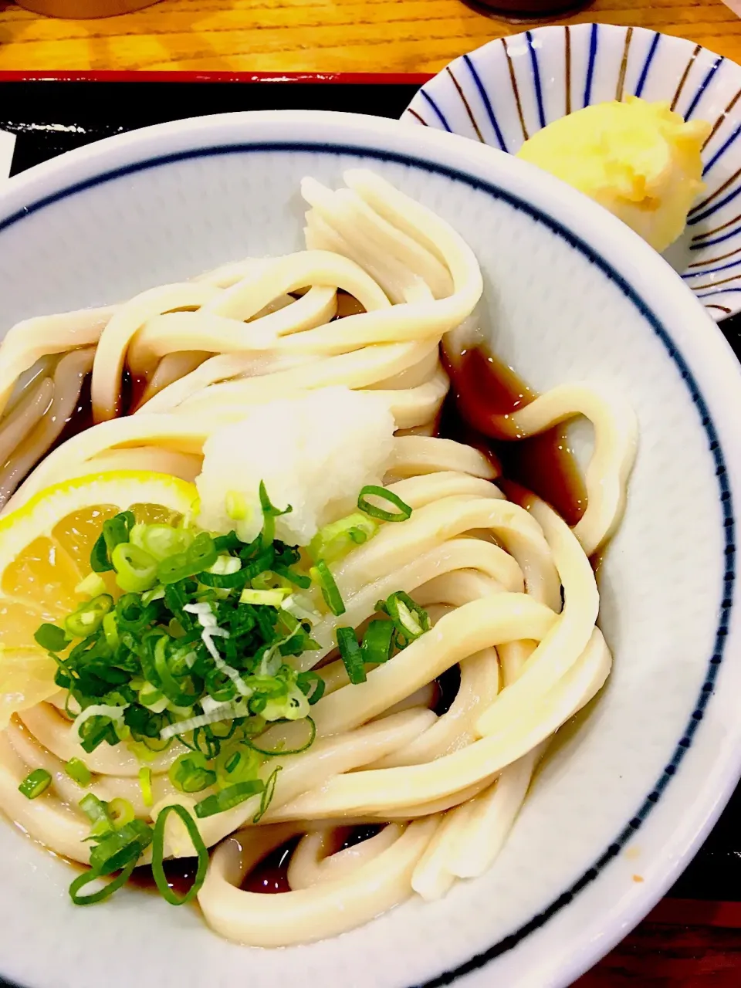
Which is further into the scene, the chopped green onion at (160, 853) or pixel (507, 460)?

Pixel (507, 460)

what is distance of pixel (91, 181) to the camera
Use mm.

298 millimetres

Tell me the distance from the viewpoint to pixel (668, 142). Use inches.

14.1 inches

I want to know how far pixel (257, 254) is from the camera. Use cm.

32.0 centimetres

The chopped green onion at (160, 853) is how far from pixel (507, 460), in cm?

13.4 centimetres

